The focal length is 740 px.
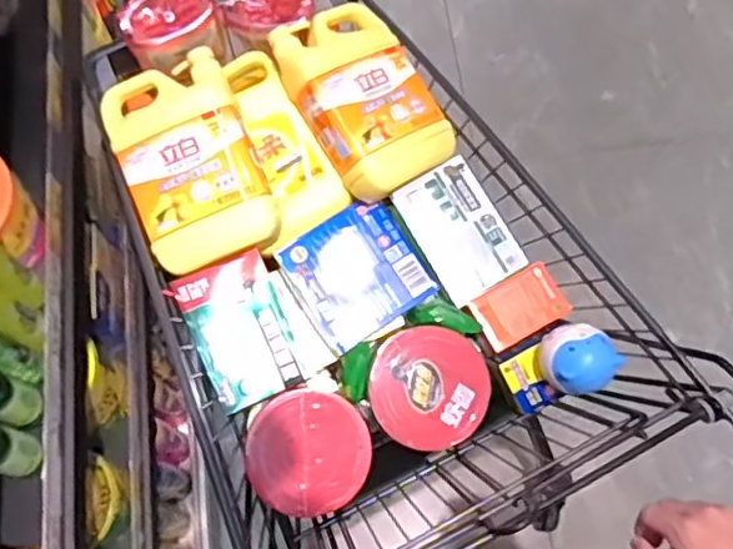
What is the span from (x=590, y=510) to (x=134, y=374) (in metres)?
0.93

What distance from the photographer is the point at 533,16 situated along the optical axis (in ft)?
6.01

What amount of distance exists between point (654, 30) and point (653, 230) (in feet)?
1.81

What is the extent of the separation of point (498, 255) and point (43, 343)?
0.50 meters

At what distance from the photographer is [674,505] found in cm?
59.3

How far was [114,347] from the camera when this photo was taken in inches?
39.85

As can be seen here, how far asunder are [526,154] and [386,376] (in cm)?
115.2

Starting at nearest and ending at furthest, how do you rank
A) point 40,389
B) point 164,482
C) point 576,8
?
point 40,389
point 164,482
point 576,8

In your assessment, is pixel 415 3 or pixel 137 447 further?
pixel 415 3

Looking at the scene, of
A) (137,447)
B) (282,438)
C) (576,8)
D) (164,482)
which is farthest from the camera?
(576,8)

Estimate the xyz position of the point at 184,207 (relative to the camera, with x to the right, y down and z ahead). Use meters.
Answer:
(-0.197, -0.072, 0.800)

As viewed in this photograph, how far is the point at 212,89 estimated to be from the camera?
0.83 m

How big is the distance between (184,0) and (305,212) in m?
0.27

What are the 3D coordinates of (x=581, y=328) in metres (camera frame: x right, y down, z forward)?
(0.228, 0.058, 0.776)

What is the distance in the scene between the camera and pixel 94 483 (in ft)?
2.83

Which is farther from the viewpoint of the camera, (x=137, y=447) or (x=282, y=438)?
(x=137, y=447)

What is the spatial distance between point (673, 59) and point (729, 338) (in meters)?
0.74

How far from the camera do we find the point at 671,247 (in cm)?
173.5

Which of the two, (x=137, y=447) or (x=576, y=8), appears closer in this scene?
(x=137, y=447)

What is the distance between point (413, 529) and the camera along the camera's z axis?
120.1 centimetres

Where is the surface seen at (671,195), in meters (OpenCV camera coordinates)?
(0.710, -0.185, 1.702)

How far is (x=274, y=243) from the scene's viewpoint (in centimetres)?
86.6

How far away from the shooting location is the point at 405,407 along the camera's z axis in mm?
814
